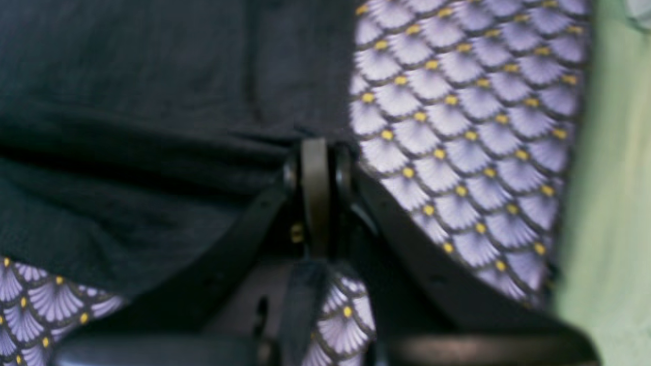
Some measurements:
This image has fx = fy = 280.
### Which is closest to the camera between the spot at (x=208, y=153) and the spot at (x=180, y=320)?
the spot at (x=180, y=320)

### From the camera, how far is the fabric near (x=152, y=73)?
18.6 centimetres

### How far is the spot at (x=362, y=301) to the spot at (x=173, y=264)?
11.9 centimetres

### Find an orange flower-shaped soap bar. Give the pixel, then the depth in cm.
no orange flower-shaped soap bar in view

